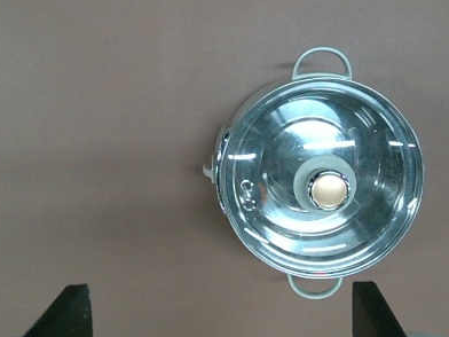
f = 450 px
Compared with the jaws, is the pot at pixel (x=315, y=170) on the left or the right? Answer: right
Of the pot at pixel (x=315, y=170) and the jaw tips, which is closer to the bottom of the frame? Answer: the jaw tips
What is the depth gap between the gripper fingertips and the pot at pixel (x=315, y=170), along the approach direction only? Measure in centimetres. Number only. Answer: 32
